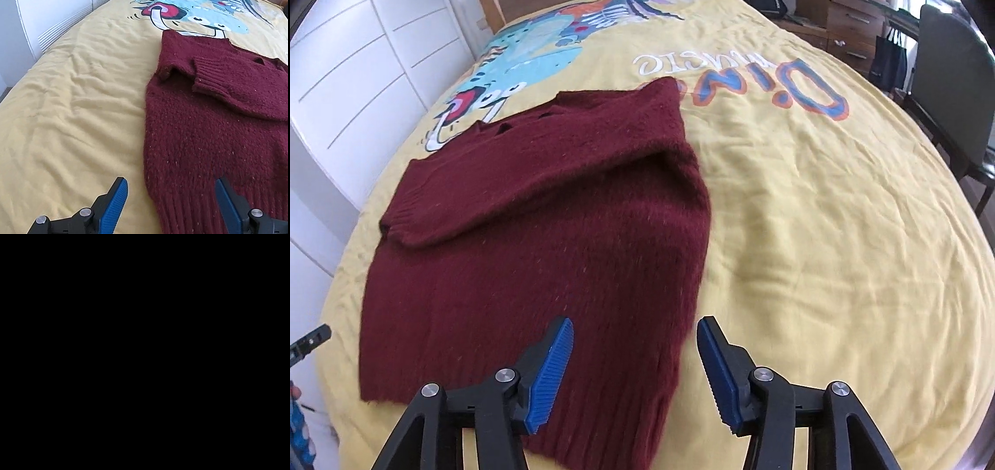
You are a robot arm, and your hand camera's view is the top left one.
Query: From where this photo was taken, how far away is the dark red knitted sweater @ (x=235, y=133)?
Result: 0.212 m
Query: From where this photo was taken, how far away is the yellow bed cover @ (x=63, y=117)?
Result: 0.258 m
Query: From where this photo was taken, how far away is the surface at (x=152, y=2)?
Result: 0.636 m
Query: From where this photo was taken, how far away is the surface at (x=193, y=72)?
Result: 0.257 m
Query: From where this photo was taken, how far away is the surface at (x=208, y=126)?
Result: 0.218 m
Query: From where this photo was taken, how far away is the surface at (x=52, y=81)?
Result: 0.318 m
